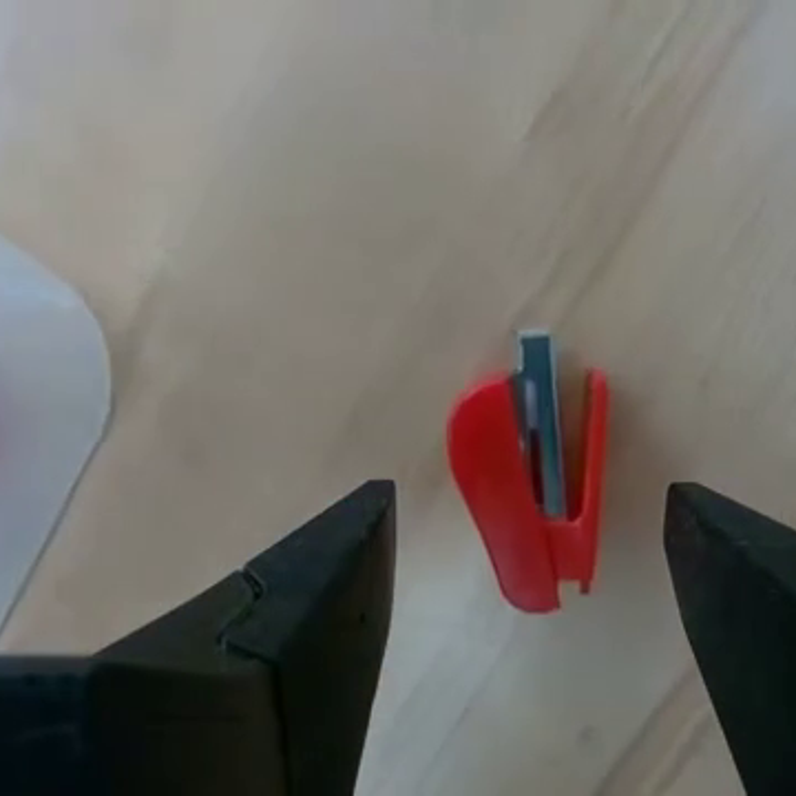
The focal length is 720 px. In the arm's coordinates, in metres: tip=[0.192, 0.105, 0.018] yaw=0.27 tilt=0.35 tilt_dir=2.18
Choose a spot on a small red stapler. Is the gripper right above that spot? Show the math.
Small red stapler: at (509, 520)
Where the gripper would land: (537, 518)
Offset right in the image ≈ -0.004 m
Offset up in the image ≈ 0.000 m
Image right, in the arm's axes = (cos(yaw), sin(yaw)) = (cos(0.27), sin(0.27)) = (0.964, 0.267)
Image up, in the arm's axes = (-sin(yaw), cos(yaw)) = (-0.267, 0.964)
Move = offset right × image right + offset up × image up = -0.004 × (0.964, 0.267) + 0.000 × (-0.267, 0.964) = (-0.004, -0.001) m
Target = tip + move = (0.192, 0.105) + (-0.004, -0.001) = (0.188, 0.104) m
Distance to move = √((-0.004)² + (-0.001)²) = 0.004 m
Lined up (within 0.02 m)? 0.004 < 0.02, so yes
